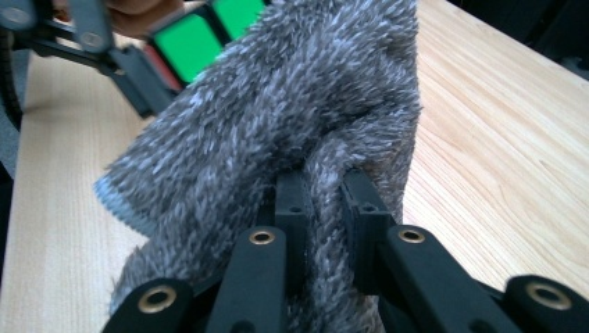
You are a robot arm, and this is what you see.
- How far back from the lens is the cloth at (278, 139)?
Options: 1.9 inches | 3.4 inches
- 3.4 inches
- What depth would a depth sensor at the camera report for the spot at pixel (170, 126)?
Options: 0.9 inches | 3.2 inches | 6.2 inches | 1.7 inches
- 3.2 inches
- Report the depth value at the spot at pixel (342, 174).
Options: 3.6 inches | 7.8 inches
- 3.6 inches
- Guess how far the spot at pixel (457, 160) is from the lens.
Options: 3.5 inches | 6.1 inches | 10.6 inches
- 10.6 inches
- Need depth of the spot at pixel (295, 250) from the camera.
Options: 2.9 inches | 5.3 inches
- 2.9 inches
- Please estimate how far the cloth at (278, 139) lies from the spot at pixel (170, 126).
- 1.2 inches.
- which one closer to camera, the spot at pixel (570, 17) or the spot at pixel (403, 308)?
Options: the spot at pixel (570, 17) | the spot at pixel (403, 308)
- the spot at pixel (403, 308)
